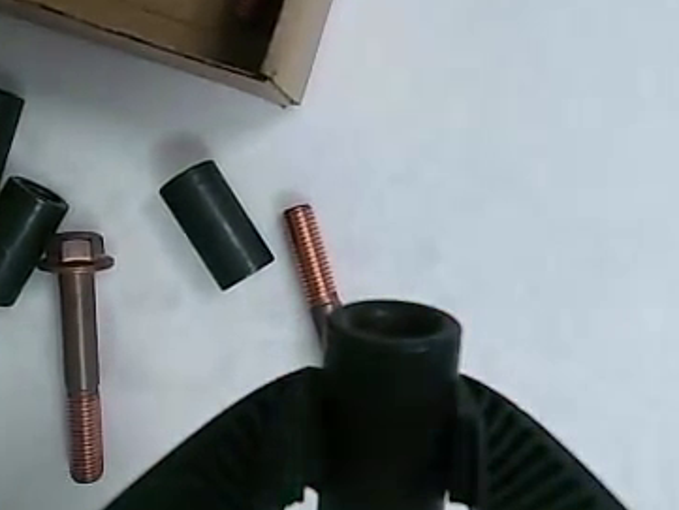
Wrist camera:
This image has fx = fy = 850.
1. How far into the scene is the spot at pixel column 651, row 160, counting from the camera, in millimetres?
243 mm
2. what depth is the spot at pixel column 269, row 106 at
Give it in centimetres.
25.0 cm
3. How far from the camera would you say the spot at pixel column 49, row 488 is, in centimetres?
26.6 cm
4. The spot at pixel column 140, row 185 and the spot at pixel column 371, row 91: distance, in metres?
0.073 m
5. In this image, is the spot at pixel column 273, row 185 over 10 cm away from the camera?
Yes
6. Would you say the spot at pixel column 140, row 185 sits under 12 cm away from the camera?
No
